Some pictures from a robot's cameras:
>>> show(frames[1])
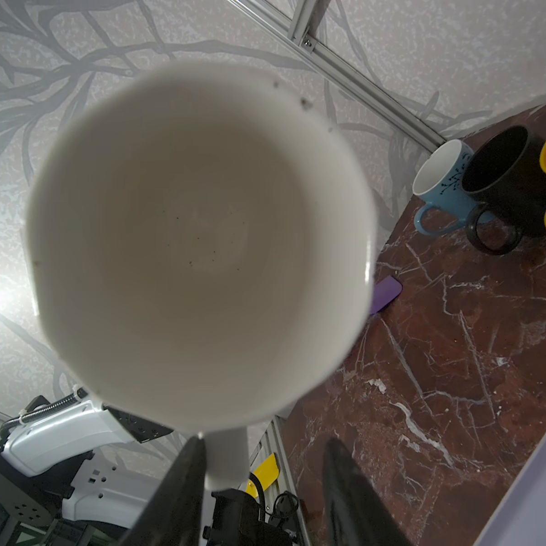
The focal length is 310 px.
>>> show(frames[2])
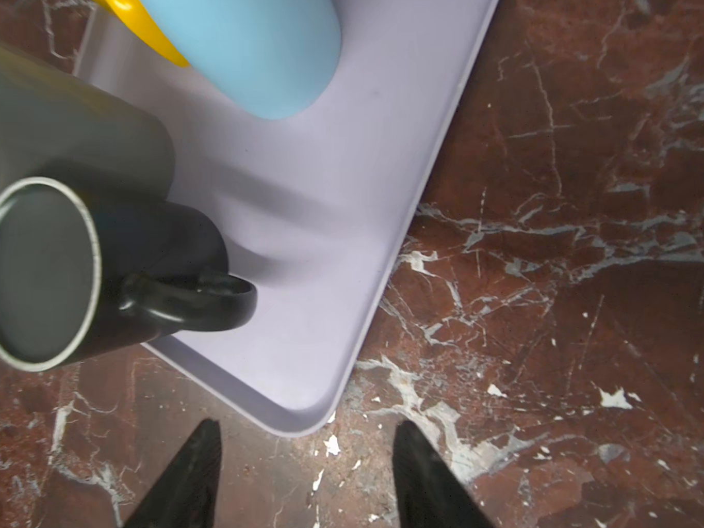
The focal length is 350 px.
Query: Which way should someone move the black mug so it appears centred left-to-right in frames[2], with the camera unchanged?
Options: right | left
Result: right
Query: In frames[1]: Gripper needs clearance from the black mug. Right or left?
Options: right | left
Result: left
